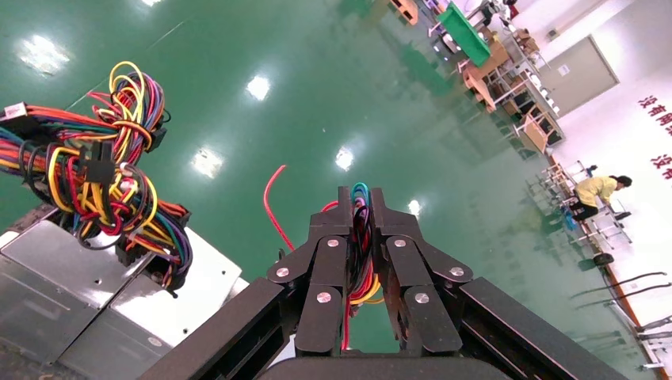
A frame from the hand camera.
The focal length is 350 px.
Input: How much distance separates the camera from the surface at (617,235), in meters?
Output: About 5.255 m.
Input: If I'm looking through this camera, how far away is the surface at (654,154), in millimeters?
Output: About 5321 mm.
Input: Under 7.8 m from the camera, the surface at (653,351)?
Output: Yes.
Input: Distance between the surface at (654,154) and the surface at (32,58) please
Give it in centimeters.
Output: About 726.4 cm.
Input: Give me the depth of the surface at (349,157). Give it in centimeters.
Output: About 220.6 cm.
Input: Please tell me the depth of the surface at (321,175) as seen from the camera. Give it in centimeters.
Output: About 195.8 cm.
